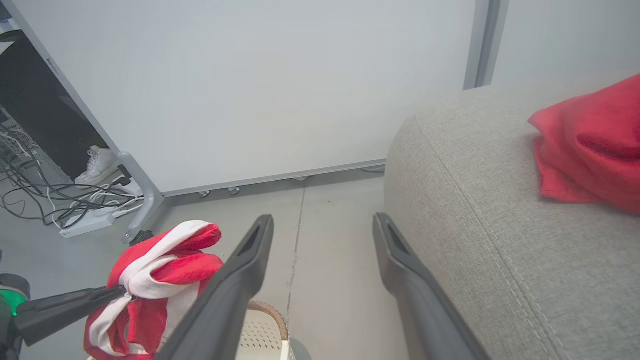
> The seat at pixel x=500, y=240 and pixel x=358, y=333: which one is nearer to the camera?
the seat at pixel x=500, y=240
> Can the camera see the power strip right now?
yes
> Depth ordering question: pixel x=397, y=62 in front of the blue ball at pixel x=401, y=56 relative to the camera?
no blue ball in this image
